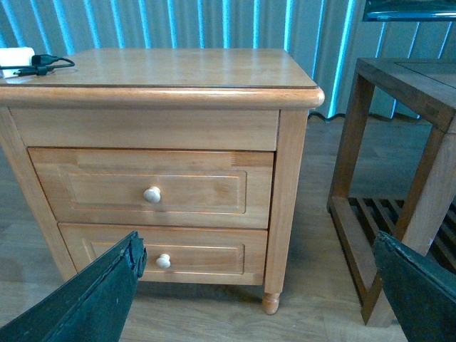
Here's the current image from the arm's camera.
Input: Image-frame direction for moving the drawer at x=209, y=189 into line with the gripper: left or right?
A. right
B. left
Output: A
Input: Along the image's horizontal axis, which side of the round pale knob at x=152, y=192 do the jaws fall on?
A. left
B. right
Output: B
